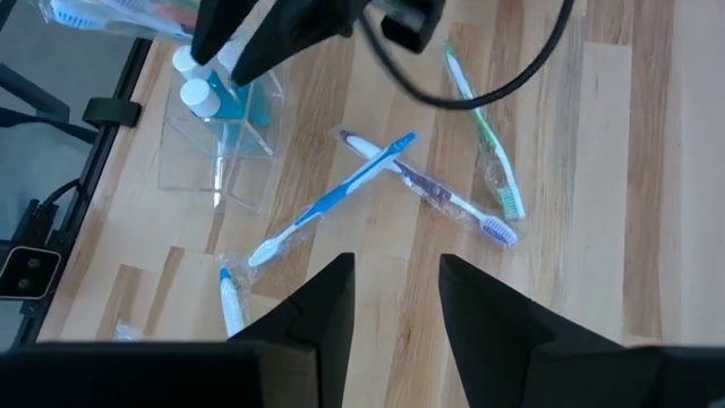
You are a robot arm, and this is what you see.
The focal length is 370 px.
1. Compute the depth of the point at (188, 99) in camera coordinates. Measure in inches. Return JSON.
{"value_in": 10.8}
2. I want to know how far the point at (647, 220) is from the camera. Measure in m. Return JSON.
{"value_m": 0.312}
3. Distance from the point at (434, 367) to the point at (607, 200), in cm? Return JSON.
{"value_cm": 20.8}
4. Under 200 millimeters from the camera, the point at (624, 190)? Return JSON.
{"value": false}
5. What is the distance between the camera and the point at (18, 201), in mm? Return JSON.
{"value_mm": 545}
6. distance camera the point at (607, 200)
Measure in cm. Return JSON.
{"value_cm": 31.9}
